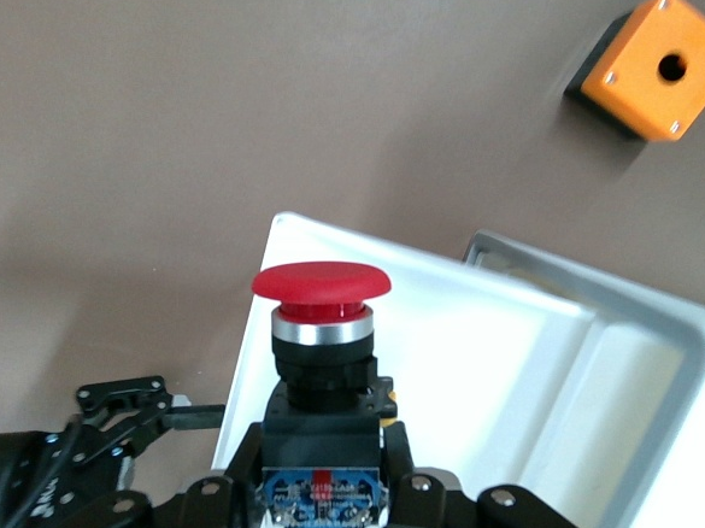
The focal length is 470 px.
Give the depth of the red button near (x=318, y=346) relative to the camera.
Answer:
~13.3 centimeters
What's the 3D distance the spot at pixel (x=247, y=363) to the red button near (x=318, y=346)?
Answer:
~16.7 centimeters
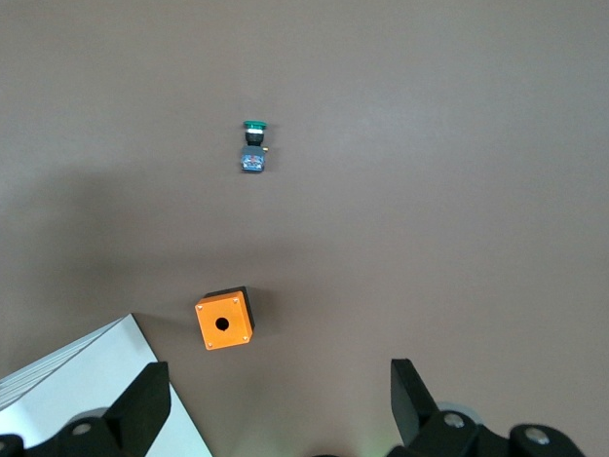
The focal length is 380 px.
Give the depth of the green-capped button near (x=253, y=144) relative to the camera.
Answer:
~60.6 centimeters
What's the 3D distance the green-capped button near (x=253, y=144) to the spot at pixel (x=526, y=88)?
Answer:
~44.4 centimeters
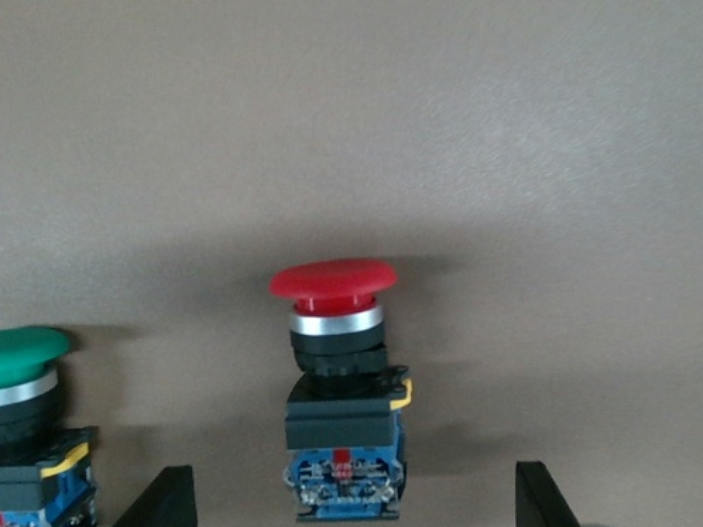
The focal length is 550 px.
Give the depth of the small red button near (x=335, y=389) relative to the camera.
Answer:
~17.5 centimeters
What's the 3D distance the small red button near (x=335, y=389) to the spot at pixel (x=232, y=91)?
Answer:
~10.5 centimeters
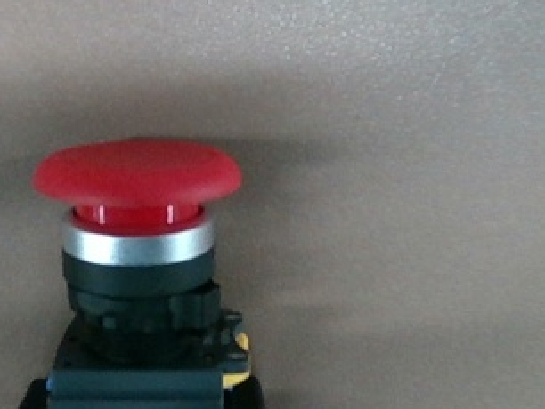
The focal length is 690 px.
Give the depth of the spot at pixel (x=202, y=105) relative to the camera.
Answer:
~14.7 centimeters
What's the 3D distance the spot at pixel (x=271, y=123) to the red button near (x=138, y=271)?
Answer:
~4.3 centimeters
